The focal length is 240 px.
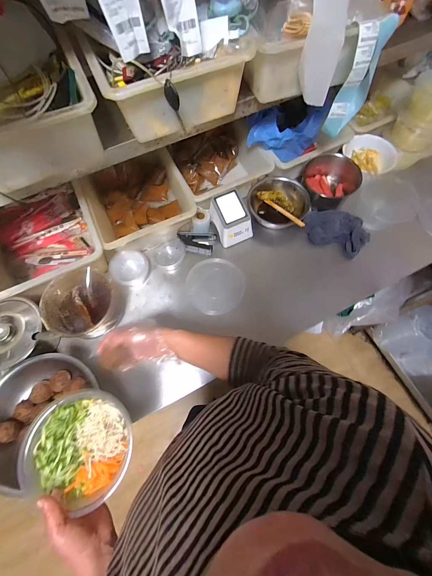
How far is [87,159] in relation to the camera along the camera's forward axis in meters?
0.482

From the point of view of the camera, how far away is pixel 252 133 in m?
0.680

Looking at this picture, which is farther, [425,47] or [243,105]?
[425,47]

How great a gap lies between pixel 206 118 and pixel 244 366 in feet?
1.689

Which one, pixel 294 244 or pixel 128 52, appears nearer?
pixel 128 52

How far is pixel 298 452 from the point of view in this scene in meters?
0.215

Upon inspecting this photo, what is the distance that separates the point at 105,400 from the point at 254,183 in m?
0.698

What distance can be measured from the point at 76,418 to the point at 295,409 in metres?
0.361

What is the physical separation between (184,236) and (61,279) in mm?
348

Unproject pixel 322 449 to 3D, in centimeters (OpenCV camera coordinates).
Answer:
(9.0, 13.6, 20.3)

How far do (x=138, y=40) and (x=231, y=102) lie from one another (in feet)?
0.670

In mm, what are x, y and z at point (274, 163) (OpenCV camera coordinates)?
(175, -374, 722)

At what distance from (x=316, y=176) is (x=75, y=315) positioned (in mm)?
847

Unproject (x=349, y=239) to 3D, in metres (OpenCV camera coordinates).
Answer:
(0.395, -0.143, 0.710)

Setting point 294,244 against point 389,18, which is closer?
point 389,18

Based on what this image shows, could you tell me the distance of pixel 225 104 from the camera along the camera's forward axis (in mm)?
503

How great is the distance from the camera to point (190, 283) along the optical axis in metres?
0.718

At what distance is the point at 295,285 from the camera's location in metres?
0.896

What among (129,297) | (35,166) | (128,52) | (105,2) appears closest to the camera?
(105,2)

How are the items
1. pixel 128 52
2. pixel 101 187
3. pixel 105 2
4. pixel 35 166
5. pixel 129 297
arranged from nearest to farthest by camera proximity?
pixel 105 2, pixel 128 52, pixel 35 166, pixel 129 297, pixel 101 187

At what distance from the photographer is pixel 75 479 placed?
0.369 m

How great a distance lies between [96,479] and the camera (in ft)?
1.216

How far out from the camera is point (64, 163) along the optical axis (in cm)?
45.8
